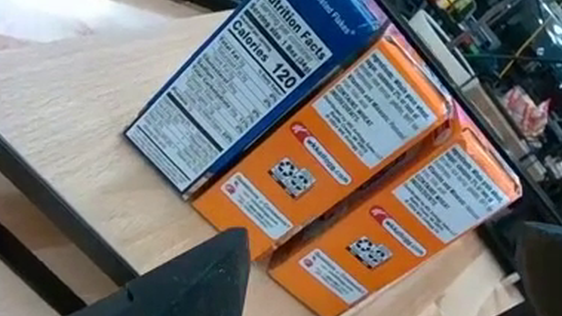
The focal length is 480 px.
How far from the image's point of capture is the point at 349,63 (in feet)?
0.567

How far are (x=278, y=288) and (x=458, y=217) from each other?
98 millimetres

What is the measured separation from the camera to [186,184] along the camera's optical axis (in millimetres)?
222

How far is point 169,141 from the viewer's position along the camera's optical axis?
21.5 centimetres

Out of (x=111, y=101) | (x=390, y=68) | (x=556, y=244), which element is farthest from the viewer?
(x=111, y=101)

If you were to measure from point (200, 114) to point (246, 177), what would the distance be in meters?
0.033

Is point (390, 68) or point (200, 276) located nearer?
point (200, 276)

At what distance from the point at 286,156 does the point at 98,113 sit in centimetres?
9.1

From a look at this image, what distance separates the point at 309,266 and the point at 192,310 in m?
0.153

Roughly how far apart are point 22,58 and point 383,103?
6.13 inches

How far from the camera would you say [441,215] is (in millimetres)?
192

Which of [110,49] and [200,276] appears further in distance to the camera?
[110,49]

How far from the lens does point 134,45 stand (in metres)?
0.276

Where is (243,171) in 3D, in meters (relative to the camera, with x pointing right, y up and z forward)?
(-0.015, -0.006, 0.209)

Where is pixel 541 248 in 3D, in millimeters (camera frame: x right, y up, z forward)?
(51, -18, 89)

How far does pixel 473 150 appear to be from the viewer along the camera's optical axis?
17.6 cm

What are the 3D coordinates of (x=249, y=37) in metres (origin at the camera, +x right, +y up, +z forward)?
(-0.011, 0.044, 0.180)

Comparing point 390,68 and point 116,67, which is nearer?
point 390,68

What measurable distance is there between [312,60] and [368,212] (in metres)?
0.070

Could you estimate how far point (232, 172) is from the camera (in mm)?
212

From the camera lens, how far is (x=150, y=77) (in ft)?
0.872

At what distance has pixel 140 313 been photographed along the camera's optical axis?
0.070m

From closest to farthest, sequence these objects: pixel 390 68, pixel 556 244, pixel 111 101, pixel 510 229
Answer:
pixel 556 244 → pixel 390 68 → pixel 111 101 → pixel 510 229
